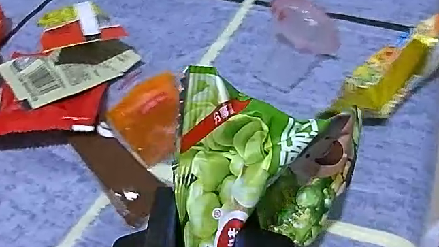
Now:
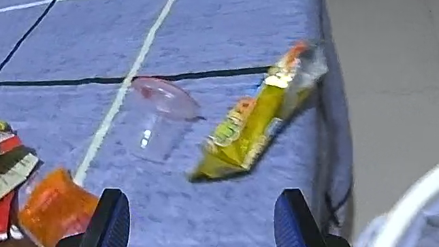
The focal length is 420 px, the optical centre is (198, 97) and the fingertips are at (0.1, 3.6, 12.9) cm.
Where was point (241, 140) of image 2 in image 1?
[382, 87]
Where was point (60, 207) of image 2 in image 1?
[166, 112]
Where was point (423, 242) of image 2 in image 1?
out of view
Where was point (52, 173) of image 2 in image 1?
[156, 75]
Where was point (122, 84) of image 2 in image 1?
[242, 5]
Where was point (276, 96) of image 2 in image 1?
[420, 54]
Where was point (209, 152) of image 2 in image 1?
[346, 91]
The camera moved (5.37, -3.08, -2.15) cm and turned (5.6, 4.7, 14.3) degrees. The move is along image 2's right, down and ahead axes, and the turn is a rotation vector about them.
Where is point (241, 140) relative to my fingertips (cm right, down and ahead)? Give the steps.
Match in image 1: (382, 87)
Lens distortion: too large to triangulate
Depth by eye: about 23.6 cm
Right of the camera = (x - centre x) * depth / focal length = (241 - 198) * 23.6 / 420 = 2.4 cm
Down from the camera = (y - centre y) * depth / focal length = (140 - 97) * 23.6 / 420 = 2.4 cm
From the fingertips = (right, down, depth) - fingertips = (2.4, 2.4, 23.6) - (0.1, 3.6, 12.9) = (2.3, -1.2, 10.7) cm
Would closing now pinch that exact spot? no
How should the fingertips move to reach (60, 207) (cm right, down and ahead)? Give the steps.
Match in image 1: (166, 112)
Lens distortion: too large to triangulate
Depth by eye: about 23.8 cm
Right of the camera: about -8.3 cm
Down from the camera: about 6.6 cm
From the fingertips = (right, down, depth) - fingertips = (-8.3, 6.6, 23.8) - (0.1, 3.6, 12.9) = (-8.4, 3.0, 10.9) cm
Would closing now pinch that exact spot? no
